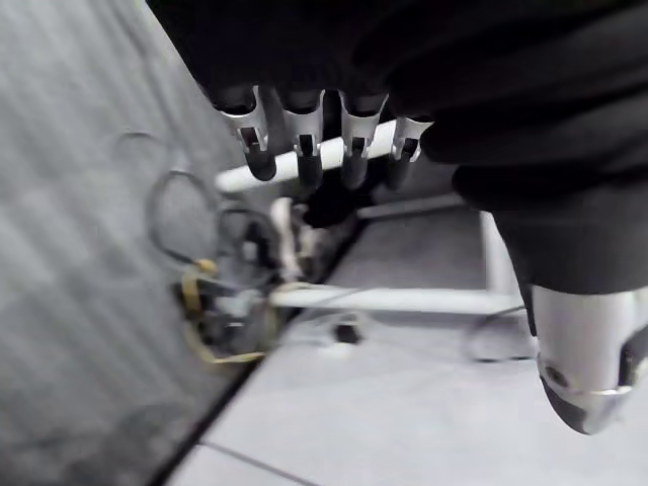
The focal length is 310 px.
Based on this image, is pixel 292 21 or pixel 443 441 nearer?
pixel 292 21

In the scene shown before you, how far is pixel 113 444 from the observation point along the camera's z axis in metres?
0.60

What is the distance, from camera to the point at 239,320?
0.79 m

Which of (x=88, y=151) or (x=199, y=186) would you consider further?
(x=199, y=186)

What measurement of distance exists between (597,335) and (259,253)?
2.822 ft

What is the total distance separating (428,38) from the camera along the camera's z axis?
51 millimetres

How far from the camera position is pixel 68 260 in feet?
1.80

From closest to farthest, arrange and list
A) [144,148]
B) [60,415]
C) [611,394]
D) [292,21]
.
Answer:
[292,21]
[611,394]
[60,415]
[144,148]

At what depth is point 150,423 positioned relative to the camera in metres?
0.66

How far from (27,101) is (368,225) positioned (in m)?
1.21

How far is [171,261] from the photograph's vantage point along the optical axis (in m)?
0.70

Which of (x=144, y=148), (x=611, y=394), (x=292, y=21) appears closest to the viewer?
(x=292, y=21)

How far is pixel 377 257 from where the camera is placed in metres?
1.20

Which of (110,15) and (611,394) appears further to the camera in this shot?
(110,15)

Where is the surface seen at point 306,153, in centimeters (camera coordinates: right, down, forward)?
(-1.5, -5.4, 16.3)

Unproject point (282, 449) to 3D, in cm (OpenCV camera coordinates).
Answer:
(-10.4, 39.5, 61.5)

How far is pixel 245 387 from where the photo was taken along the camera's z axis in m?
0.80

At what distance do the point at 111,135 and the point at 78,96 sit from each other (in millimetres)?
82

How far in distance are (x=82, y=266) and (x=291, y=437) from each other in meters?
0.53

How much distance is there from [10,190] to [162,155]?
0.28 metres

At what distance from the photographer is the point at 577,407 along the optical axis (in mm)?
112

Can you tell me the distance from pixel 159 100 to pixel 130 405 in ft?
2.21

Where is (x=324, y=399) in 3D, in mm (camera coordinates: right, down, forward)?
(-23, 331, 689)
